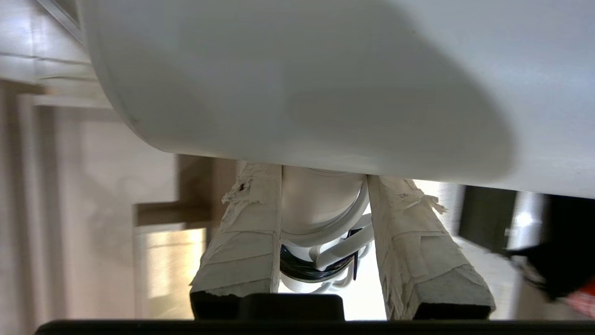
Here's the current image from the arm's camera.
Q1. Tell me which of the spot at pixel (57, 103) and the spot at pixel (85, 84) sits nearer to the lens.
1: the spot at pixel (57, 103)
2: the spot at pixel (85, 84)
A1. 1: the spot at pixel (57, 103)

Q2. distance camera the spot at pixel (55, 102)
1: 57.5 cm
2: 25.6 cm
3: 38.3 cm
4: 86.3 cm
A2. 1: 57.5 cm

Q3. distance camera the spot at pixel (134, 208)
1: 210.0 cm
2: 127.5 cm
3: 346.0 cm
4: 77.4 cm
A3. 4: 77.4 cm

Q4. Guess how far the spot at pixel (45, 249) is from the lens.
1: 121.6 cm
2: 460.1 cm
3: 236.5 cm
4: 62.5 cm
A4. 4: 62.5 cm

